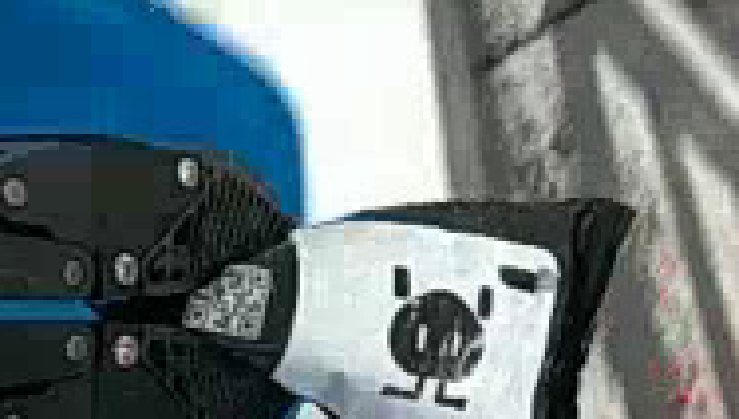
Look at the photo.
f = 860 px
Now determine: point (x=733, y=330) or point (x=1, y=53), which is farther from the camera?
Point (x=733, y=330)

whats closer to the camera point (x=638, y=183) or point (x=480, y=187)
Point (x=480, y=187)

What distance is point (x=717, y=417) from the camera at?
~2.66 m

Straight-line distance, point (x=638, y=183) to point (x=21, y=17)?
~2.96 m

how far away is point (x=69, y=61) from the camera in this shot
~0.29 m

